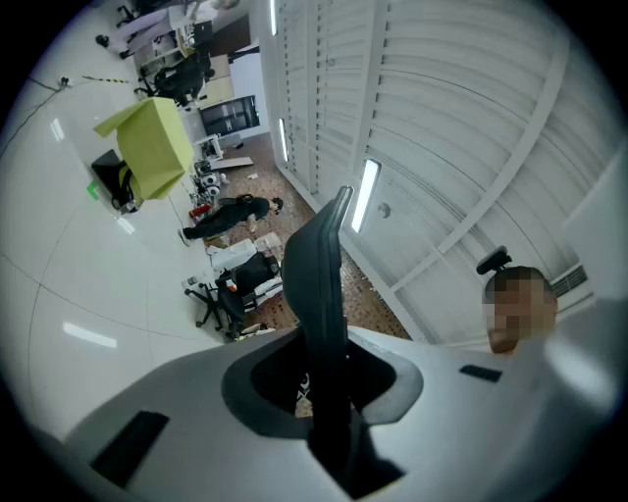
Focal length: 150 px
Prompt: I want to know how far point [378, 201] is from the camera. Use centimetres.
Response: It's 221.5 centimetres away.

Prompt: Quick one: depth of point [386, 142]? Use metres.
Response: Close to 1.575 metres.

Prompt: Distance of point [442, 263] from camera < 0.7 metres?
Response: no

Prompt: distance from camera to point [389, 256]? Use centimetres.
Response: 251.7 centimetres.

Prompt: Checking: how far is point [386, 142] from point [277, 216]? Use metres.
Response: They're about 2.730 metres apart.

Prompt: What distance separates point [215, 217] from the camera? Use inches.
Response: Roughly 77.0 inches.

